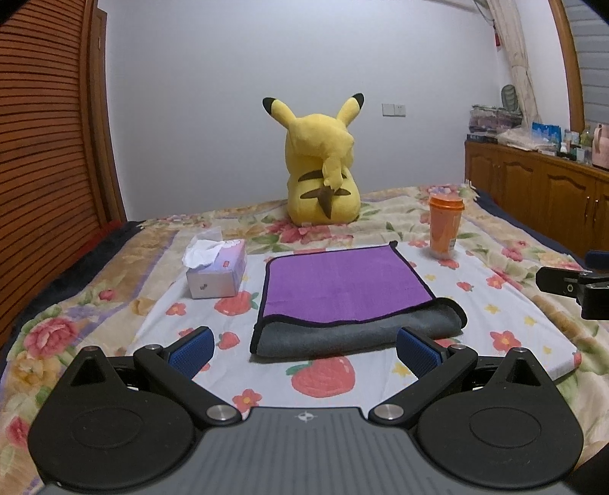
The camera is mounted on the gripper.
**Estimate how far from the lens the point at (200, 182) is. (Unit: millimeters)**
1749 mm

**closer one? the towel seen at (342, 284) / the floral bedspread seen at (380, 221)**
the towel

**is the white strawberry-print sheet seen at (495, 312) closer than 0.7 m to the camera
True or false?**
true

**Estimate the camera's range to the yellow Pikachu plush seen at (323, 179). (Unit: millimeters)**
821 mm

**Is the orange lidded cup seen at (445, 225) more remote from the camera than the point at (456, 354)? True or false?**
true

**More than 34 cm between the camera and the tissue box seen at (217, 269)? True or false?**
true

